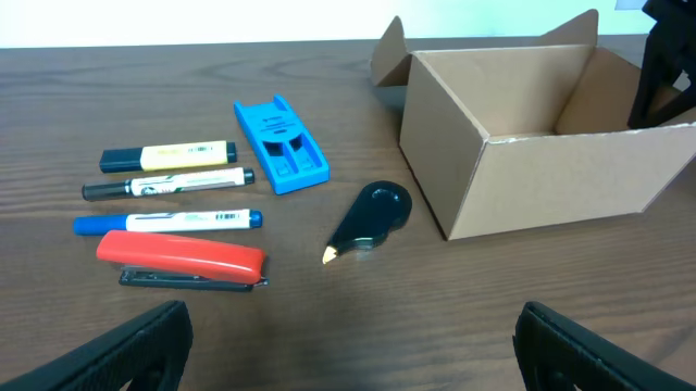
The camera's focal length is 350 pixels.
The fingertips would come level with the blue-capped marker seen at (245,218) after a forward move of 17.2 centimeters.
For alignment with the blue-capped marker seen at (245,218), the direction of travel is left.
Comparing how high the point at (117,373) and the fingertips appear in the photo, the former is lower.
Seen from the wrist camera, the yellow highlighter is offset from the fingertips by 18.0 centimeters to the left.
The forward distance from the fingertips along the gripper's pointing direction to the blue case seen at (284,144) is 24.9 centimeters.
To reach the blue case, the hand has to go left.
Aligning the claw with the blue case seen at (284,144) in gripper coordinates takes 6.3 centimeters to the left and 3.1 centimeters down.
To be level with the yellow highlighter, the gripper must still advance 23.1 centimeters.
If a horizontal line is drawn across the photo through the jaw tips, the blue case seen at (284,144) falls above it.
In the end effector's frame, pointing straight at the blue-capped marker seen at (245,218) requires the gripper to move down.
